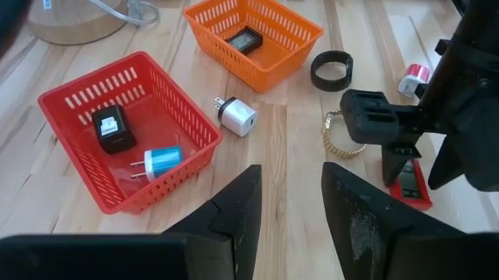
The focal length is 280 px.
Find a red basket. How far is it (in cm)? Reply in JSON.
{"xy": [66, 104], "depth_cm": 28.7}
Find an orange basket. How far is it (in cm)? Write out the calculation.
Pixel: (288, 22)
Endpoints: (199, 2), (299, 66)
Apparent size = √((299 - 199)² + (66 - 2)²) = 119 px
True size ≈ 15.8 cm
Depth = focal length × true size / apparent size = 280 × 15.8 / 119 = 37.2 cm
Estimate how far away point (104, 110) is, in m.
0.292
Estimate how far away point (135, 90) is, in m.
0.333
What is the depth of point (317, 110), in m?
0.358
